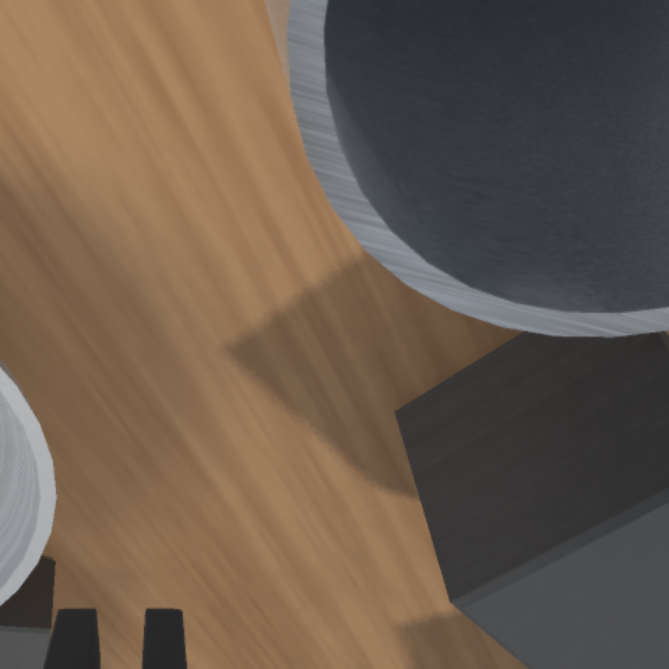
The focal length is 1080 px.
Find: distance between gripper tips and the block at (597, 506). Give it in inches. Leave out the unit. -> 3.6
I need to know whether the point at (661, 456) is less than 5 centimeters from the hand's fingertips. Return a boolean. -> false
